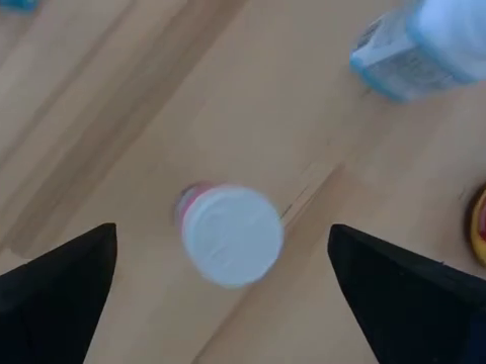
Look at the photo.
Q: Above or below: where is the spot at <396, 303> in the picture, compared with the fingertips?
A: The spot at <396, 303> appears below the fingertips in the picture.
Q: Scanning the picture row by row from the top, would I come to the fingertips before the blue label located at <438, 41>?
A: No.
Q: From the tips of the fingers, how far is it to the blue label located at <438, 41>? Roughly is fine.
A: Around 14 centimetres to the blue label located at <438, 41>.
